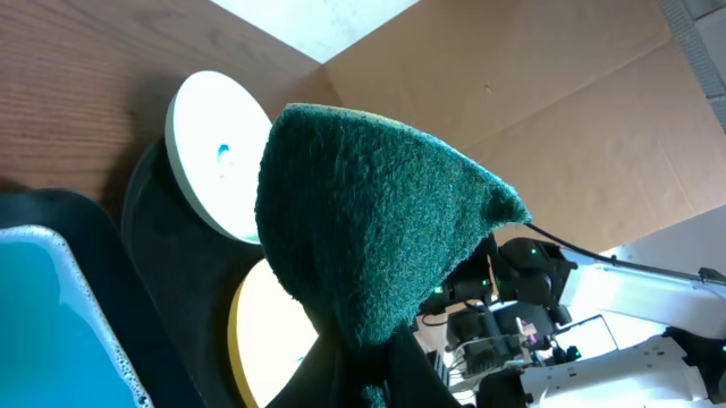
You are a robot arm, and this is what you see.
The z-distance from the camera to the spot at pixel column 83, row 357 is 20.7 cm.
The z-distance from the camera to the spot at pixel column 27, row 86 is 25.9 cm.
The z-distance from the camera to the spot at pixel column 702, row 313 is 41.9 cm.
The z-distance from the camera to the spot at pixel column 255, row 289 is 35.9 cm.
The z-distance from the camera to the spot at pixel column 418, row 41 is 97.0 cm.
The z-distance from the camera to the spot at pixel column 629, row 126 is 87.6 cm.
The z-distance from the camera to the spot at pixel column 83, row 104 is 29.2 cm.
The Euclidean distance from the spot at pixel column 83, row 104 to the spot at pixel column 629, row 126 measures 104.4 cm.
